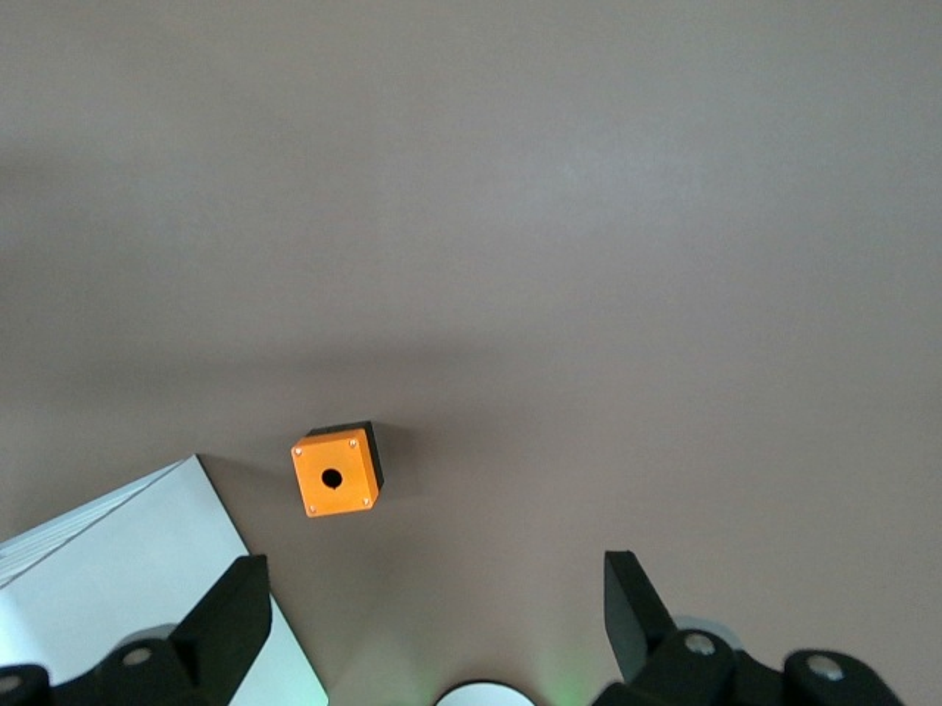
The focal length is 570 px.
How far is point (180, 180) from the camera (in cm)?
60.0
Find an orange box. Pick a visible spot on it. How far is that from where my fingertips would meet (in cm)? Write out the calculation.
Where the fingertips would meet: at (436, 562), depth ≈ 16.4 cm
Orange box: at (339, 471), depth ≈ 59.4 cm
Forward = object depth - fingertip depth = 59.4 - 16.4 = 43.0 cm
Right of the fingertips ≈ -13.0 cm
Down from the fingertips ≈ 6.2 cm
Straight-line distance = sqrt(forward^2 + right^2 + down^2) = sqrt(43.0^2 + (-13.0)^2 + 6.2^2) = 45.3 cm
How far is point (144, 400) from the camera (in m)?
0.649
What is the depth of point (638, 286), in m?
0.595
